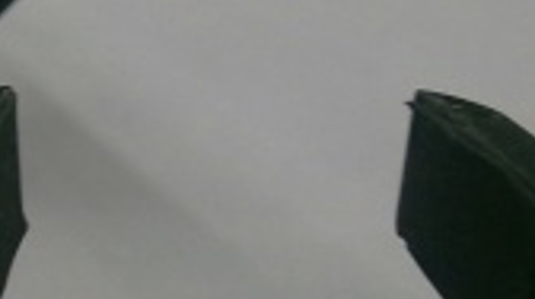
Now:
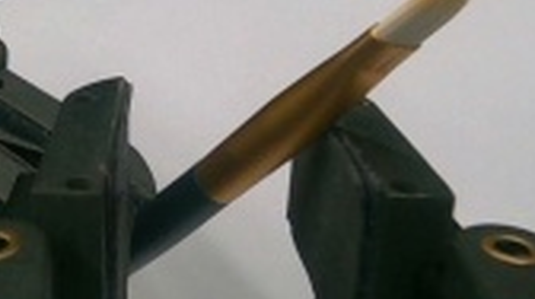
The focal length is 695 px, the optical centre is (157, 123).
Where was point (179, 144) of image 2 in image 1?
[40, 53]
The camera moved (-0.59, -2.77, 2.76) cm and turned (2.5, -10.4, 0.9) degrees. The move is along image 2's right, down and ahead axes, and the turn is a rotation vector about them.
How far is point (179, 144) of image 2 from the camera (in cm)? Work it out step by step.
Match in image 1: (40, 53)
Lens distortion: small
Without the rotation = (40, 53) rotated by (-2.5, 10.4, -0.9) degrees = (167, 85)
Shift in y = 85 - 144 = -59 px
Pixels from centre = 85 - 123 = -38 px
Depth = (focal length * move down - pixels from centre * move ahead) / shift = (695 * (-2.77) - (-38) * 2.76) / (-59) = (-1925.15 - (-104.88)) / (-59) = -1820.27 / (-59) = 30.9 cm
